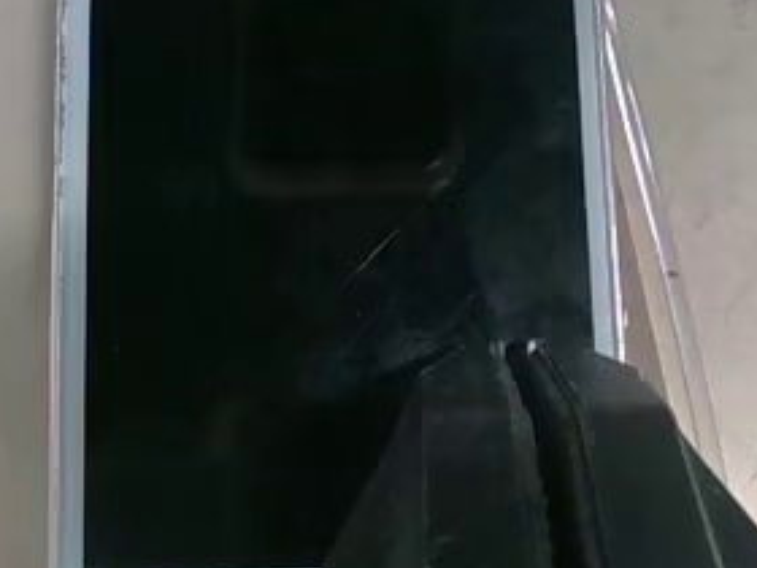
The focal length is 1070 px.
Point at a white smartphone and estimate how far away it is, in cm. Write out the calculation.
Pixel: (333, 147)
Endpoints: (59, 218), (613, 224)
Size in the image = √((613 − 59)² + (224 − 218)²) = 554 px
Real size ≈ 5.3 cm
Depth = focal length × real size ÷ size in the image = 1070 × 5.3 ÷ 554 = 10.2 cm
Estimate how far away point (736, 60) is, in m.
0.121
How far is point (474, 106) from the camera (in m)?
0.105
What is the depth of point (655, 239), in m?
0.115
